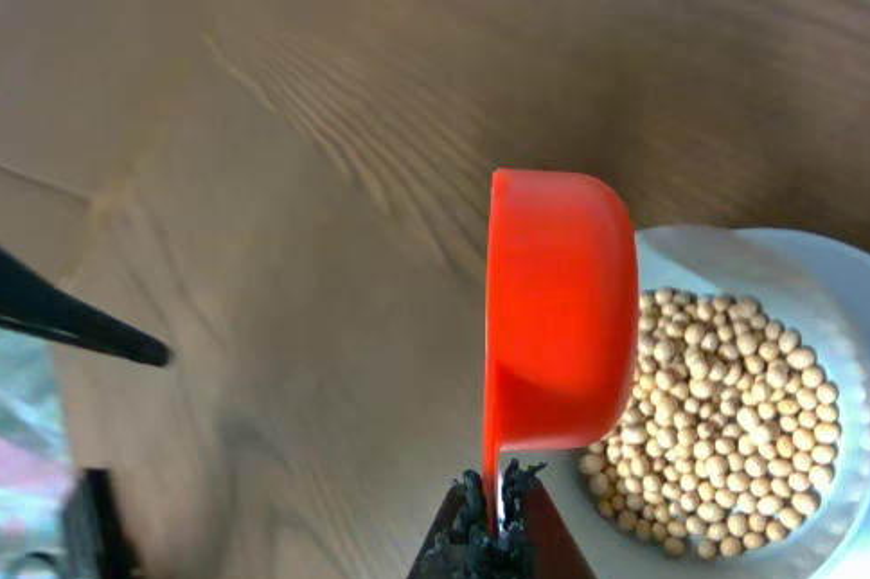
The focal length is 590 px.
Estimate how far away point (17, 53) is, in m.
0.65
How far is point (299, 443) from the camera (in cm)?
41.0
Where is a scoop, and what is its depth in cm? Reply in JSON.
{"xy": [563, 252], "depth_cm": 9.1}
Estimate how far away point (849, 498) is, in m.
0.16
